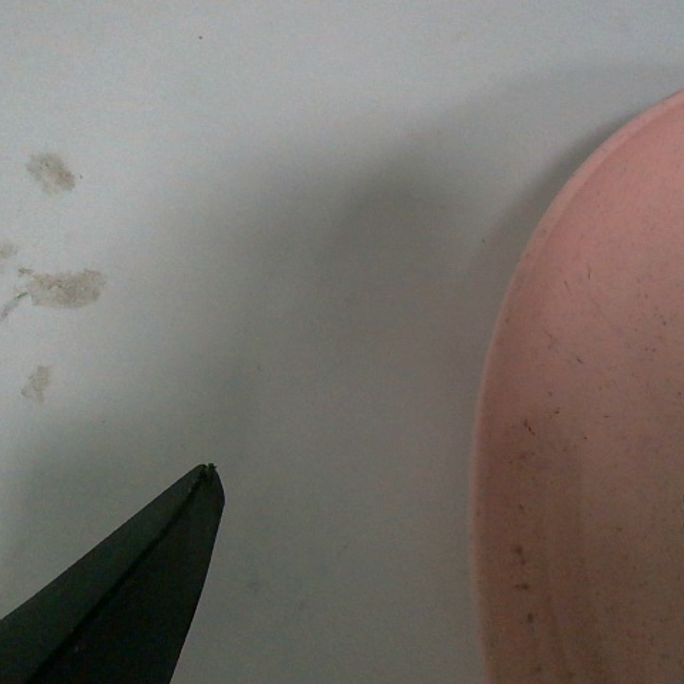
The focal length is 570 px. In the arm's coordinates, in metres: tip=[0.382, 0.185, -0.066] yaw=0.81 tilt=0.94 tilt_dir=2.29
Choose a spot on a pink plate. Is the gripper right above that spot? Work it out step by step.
Pink plate: at (676, 401)
Where the gripper would land: (419, 488)
Offset right in the picture ≈ 0.061 m
Offset up in the picture ≈ 0.021 m
Picture right, in the arm's axes = (cos(yaw), sin(yaw)) = (cos(0.81), sin(0.81)) = (0.689, 0.724)
Picture up, in the arm's axes = (-sin(yaw), cos(yaw)) = (-0.724, 0.689)
Move = offset right × picture right + offset up × picture up = 0.061 × (0.689, 0.724) + 0.021 × (-0.724, 0.689) = (0.027, 0.059) m
Target = tip + move = (0.382, 0.185) + (0.027, 0.059) = (0.409, 0.244) m
Length of the move = √(0.027² + 0.059²) = 0.065 m
Lined up (within 0.02 m)? 0.065 ≥ 0.02, so no
